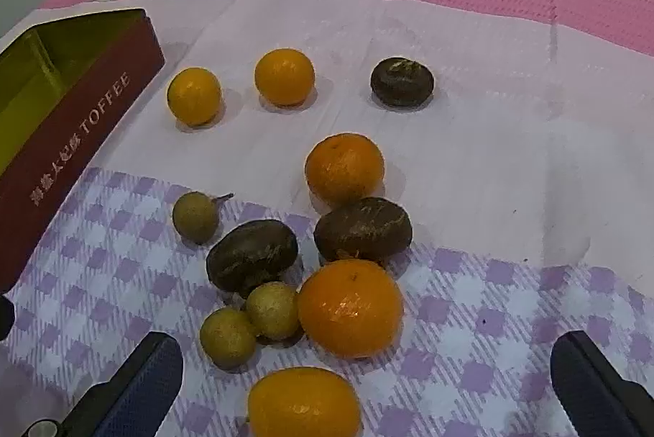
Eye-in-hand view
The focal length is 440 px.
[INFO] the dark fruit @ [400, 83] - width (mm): 39
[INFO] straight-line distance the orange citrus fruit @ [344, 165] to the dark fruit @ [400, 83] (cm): 8.4
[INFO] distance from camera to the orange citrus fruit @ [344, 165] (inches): 8.0
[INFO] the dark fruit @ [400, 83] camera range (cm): 25.9
